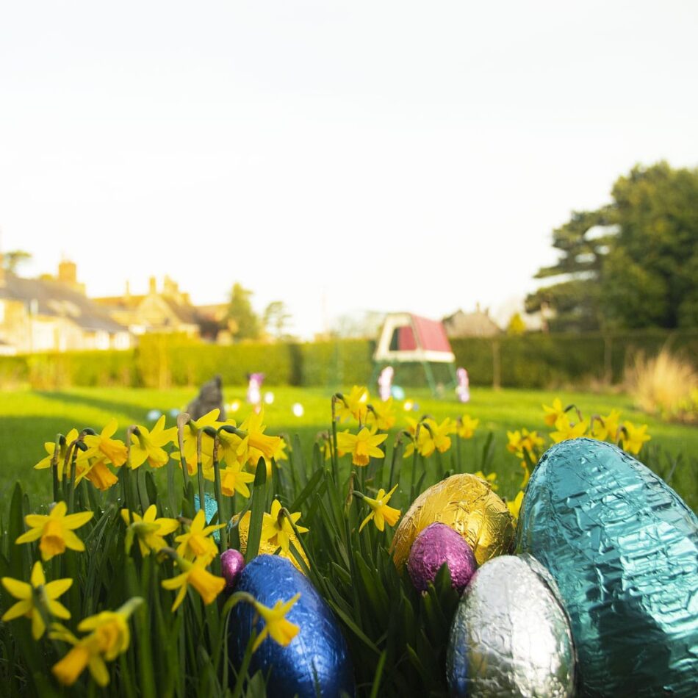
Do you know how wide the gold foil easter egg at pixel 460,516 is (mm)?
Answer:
90 millimeters
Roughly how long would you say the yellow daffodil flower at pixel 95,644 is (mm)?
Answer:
63 millimeters
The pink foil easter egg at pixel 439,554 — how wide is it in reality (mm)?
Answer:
50 millimeters
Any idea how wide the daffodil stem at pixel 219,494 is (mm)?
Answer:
4 millimeters
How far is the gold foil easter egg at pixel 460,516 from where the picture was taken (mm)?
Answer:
819 millimeters
